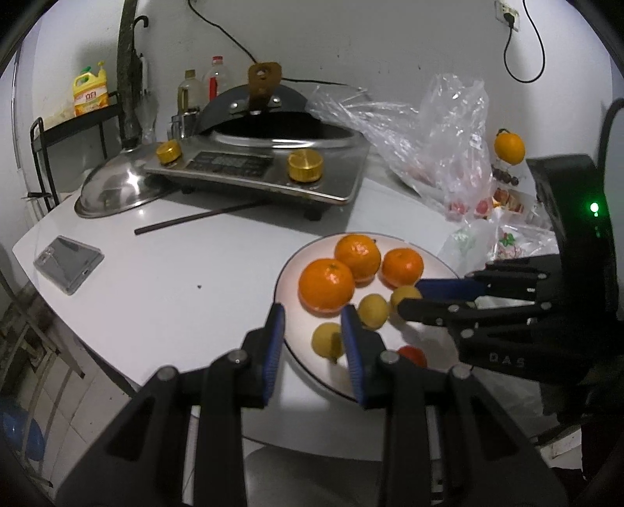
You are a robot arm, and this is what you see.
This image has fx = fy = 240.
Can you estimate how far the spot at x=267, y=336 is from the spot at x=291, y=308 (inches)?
3.3 in
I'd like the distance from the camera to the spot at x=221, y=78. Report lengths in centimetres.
51.8 cm
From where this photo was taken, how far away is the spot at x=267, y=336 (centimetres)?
9.4 cm
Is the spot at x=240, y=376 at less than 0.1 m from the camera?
yes
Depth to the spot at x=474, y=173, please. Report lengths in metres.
0.343 m
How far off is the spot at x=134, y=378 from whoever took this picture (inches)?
5.0 in
